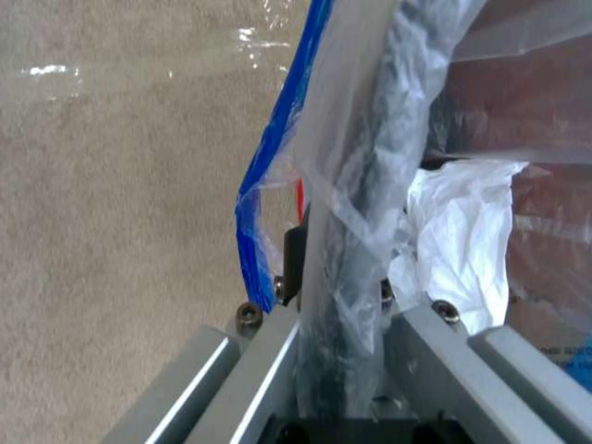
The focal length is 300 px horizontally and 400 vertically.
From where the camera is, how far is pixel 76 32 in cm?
37.5

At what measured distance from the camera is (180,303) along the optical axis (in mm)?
412

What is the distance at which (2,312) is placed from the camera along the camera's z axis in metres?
0.356

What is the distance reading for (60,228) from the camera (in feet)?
1.220

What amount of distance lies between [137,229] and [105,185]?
0.189 ft

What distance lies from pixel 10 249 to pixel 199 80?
0.278m

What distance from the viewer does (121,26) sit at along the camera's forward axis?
1.276 feet

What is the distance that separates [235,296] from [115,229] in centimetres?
17.1

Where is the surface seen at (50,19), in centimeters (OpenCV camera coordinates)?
(-30.2, -18.7, 36.8)

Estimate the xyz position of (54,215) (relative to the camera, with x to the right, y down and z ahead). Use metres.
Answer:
(-0.300, -0.005, 0.370)

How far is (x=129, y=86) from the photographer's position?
39.2 centimetres

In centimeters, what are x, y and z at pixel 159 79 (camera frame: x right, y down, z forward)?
(-18.3, -14.3, 40.2)

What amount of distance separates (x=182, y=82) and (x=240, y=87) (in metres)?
0.078

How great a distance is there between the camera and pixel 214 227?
0.423 meters

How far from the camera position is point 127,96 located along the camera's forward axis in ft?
1.285

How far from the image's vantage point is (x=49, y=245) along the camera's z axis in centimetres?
36.9

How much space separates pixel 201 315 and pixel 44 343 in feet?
0.613

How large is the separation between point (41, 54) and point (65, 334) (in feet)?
0.858
